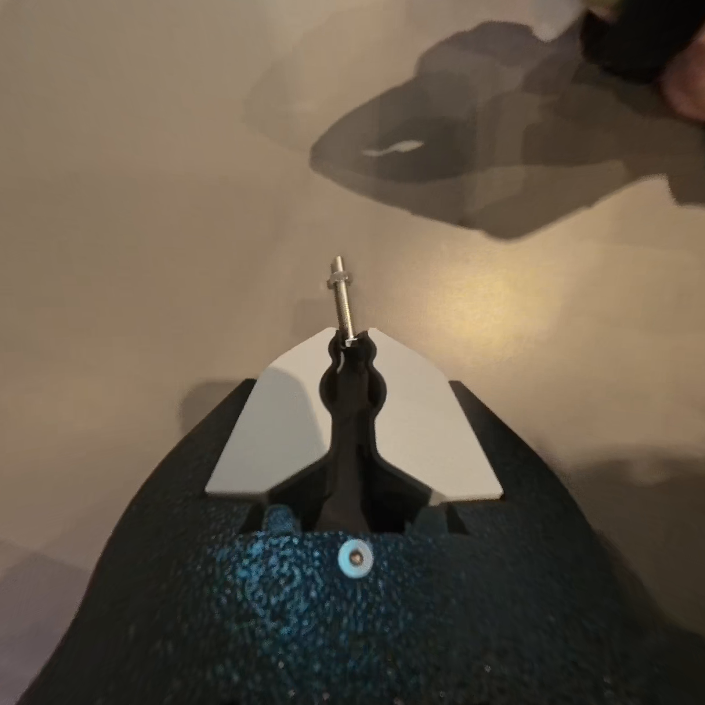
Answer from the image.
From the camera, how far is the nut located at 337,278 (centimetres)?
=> approximately 14.4cm
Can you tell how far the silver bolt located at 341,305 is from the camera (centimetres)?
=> approximately 14.4cm
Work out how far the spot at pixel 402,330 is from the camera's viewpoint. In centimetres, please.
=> approximately 14.8cm
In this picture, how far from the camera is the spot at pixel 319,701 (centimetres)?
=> approximately 3.7cm
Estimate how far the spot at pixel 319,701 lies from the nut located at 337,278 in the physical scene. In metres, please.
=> approximately 0.134m
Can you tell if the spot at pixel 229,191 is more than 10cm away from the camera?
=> yes
